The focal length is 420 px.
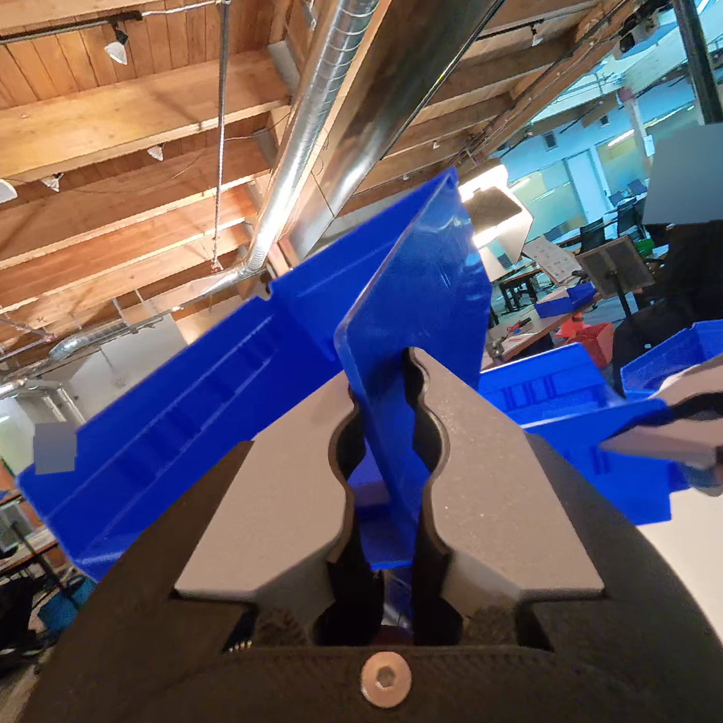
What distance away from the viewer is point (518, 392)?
1.584ft

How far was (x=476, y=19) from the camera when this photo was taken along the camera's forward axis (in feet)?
7.580

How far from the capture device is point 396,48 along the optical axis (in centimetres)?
291.0

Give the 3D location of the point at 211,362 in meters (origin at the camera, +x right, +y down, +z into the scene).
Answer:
(-0.115, 0.004, 0.333)

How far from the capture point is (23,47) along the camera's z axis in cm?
268.6

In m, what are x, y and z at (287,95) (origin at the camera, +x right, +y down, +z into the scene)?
(-0.577, -2.110, 3.645)

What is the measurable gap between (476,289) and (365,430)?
0.182 m

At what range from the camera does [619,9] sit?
521.7 centimetres

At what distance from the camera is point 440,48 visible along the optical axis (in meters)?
2.592

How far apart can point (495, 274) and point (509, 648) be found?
90.6 centimetres

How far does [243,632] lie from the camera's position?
5.8cm

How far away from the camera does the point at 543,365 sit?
0.471 meters

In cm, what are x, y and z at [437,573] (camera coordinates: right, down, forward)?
(1.3, 3.6, 6.7)

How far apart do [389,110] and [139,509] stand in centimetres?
358.0

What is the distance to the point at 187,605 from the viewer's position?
6.1 centimetres
